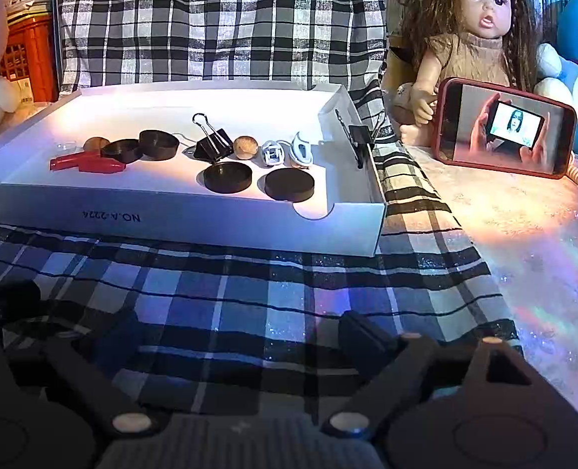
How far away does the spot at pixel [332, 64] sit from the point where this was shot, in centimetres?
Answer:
36.9
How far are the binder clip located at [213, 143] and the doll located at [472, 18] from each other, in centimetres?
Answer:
29.2
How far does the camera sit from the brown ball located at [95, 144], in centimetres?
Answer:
28.1
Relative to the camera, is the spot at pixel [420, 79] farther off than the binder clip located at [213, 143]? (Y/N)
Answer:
Y.
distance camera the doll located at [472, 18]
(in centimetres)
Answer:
30.0
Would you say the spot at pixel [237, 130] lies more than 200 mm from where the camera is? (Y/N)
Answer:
Y.
